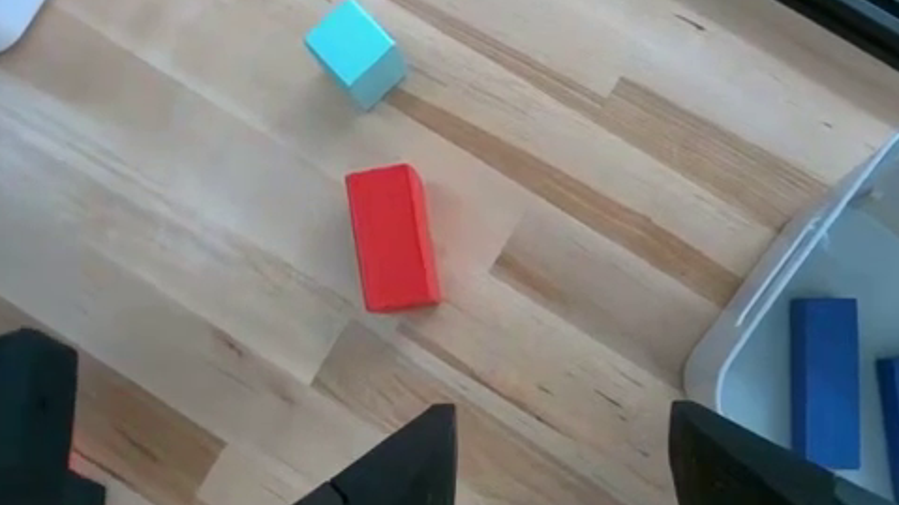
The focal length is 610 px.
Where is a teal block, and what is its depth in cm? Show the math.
Location: (348, 42)
Edge pixels: (332, 77), (383, 30)
Apparent size = √((383 − 332)² + (77 − 30)²) = 69 px
Real size ≈ 3.0 cm
Depth = focal length × real size / apparent size = 610 × 3.0 / 69 = 26.5 cm
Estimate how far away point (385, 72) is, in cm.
27.8
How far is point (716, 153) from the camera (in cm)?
29.2
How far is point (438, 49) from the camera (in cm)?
29.6
